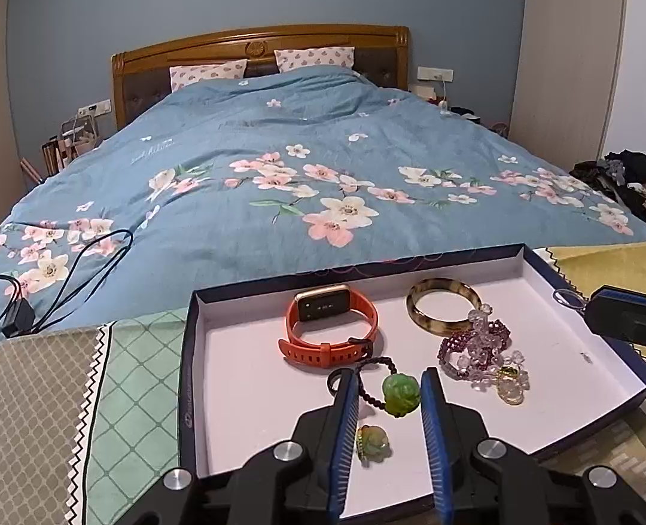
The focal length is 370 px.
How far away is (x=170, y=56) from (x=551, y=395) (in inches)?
91.34

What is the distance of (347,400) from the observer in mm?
103

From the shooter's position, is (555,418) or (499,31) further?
(499,31)

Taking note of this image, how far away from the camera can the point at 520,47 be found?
204.0 cm

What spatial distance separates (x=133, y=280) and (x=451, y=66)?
2.404 m

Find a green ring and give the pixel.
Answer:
(375, 443)

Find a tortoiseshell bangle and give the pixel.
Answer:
(444, 305)

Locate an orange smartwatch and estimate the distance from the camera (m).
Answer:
(331, 327), 0.274 m

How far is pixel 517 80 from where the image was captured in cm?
217.0

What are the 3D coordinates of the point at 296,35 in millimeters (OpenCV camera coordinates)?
(-209, -1314, 1852)

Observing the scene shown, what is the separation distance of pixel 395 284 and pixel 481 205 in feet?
1.453

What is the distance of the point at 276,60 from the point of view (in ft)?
6.092

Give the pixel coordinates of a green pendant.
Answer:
(401, 394)

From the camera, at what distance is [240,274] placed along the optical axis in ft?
1.511

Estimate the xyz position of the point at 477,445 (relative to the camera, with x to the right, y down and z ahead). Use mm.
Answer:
(35, 43, 73)

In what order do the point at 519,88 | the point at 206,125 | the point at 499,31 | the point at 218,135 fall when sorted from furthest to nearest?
the point at 519,88
the point at 499,31
the point at 206,125
the point at 218,135

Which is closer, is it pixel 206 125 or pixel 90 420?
pixel 90 420

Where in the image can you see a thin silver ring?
[569,297]

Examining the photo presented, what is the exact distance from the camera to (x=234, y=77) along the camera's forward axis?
1803 mm

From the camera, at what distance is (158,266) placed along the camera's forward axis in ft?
1.500

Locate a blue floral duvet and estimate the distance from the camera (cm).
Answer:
(324, 170), 79.3 cm

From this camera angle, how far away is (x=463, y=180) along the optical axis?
810mm

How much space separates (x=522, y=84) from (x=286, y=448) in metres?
2.805
